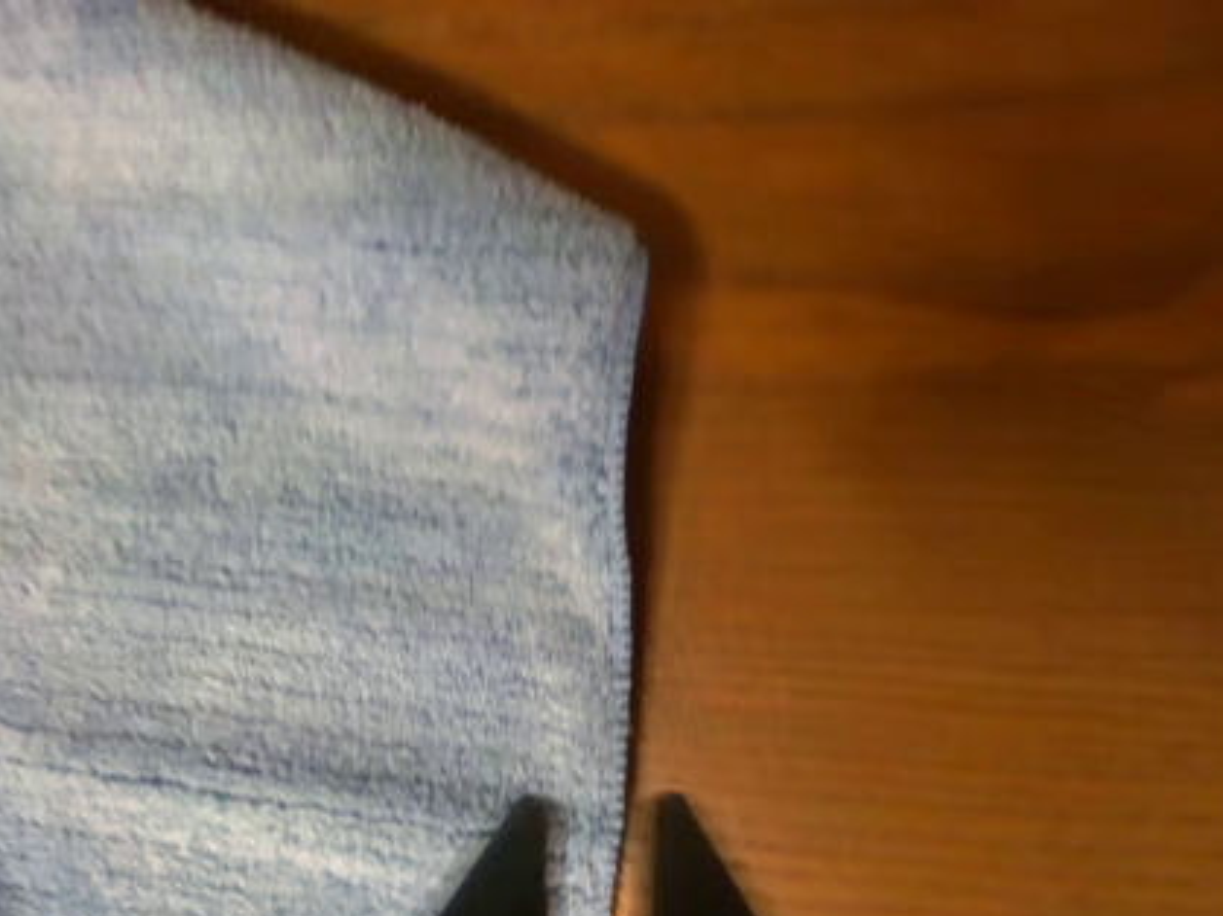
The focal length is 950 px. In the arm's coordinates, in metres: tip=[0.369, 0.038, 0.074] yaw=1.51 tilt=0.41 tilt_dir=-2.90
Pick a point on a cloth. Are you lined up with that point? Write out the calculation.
Cloth: pixel (153, 345)
Spot straight below the gripper: (655, 688)
Offset right in the image ≈ -0.100 m
Offset up in the image ≈ 0.066 m
Image right, in the arm's axes = (cos(yaw), sin(yaw)) = (cos(1.51), sin(1.51)) = (0.061, 0.998)
Image up, in the arm's axes = (-sin(yaw), cos(yaw)) = (-0.998, 0.061)
Move = offset right * image right + offset up * image up = -0.100 * (0.061, 0.998) + 0.066 * (-0.998, 0.061) = (-0.072, -0.096) m
Target = tip + move = (0.369, 0.038) + (-0.072, -0.096) = (0.297, -0.058) m
Distance to move = sqrt((-0.072)^2 + (-0.096)^2) = 0.120 m
Lined up (within 0.02 m)? 0.120 >= 0.02, so no
